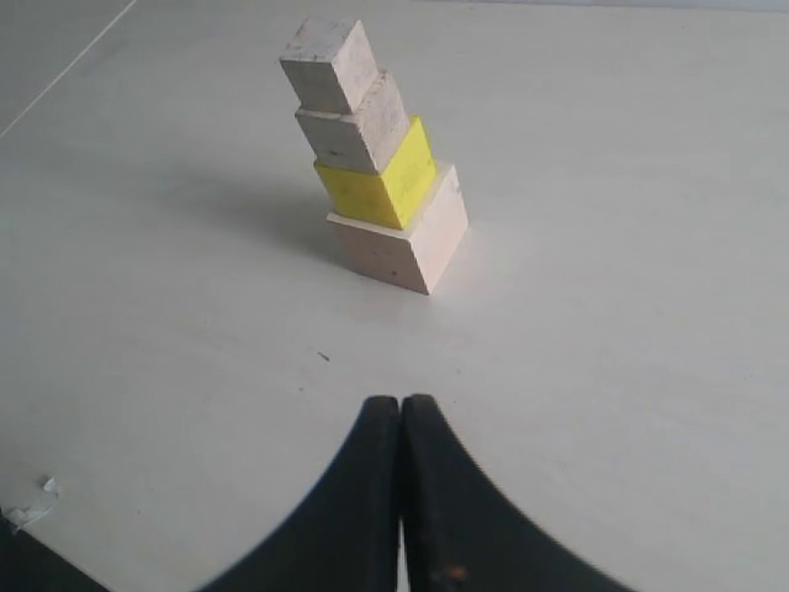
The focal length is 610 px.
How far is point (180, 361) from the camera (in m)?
0.553
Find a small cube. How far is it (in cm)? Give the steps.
Position in the image: (327, 62)
Edges: (289, 80), (371, 50)
Apparent size = sqrt((371 - 289)^2 + (80 - 50)^2) = 87 px
True size: about 5.3 cm
Distance from the camera = focal length * true size / apparent size = 610 * 5.3 / 87 = 37.2 cm
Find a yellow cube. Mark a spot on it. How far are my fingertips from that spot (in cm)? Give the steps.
Where the fingertips would meet: pixel (400, 442), depth: about 12.0 cm
Yellow cube: pixel (385, 200), depth: about 43.8 cm
Ahead = object depth - fingertip depth = 43.8 - 12.0 = 31.8 cm
Right of the fingertips: about -0.7 cm
Down from the fingertips: about -8.5 cm
Distance = sqrt(ahead^2 + right^2 + down^2) = sqrt(31.8^2 + (-0.7)^2 + (-8.5)^2) = 32.9 cm
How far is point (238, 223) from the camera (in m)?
0.638
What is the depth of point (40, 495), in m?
0.509
